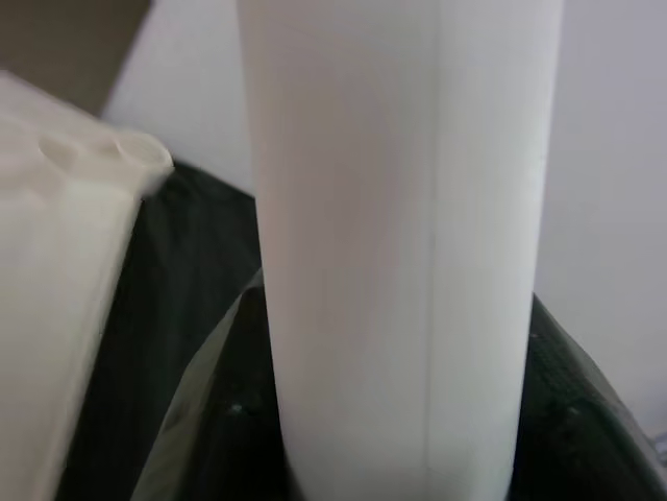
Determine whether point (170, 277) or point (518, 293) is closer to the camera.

point (518, 293)

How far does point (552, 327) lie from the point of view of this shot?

6.4 cm

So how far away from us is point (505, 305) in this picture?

5.6 cm

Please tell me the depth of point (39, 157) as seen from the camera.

33.7 cm

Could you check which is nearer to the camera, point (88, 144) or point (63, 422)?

point (63, 422)

